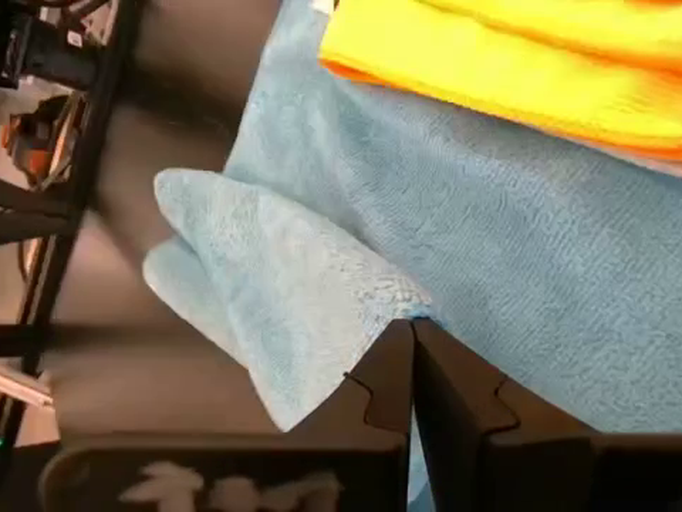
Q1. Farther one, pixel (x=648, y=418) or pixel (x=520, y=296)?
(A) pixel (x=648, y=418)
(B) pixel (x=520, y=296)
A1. (B) pixel (x=520, y=296)

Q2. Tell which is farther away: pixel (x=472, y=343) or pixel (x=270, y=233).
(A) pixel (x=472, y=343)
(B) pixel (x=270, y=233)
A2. (B) pixel (x=270, y=233)

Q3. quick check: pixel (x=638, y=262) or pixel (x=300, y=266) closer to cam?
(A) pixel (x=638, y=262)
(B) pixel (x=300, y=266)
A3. (A) pixel (x=638, y=262)

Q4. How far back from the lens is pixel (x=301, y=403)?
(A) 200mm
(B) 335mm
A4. (A) 200mm

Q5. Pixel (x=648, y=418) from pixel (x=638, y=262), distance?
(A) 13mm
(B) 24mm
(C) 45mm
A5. (C) 45mm

